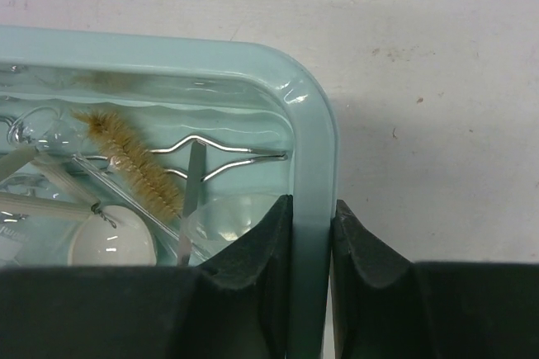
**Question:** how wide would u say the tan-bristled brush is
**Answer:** 26 mm

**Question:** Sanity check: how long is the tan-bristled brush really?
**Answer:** 93 mm

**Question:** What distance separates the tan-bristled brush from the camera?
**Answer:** 247 mm

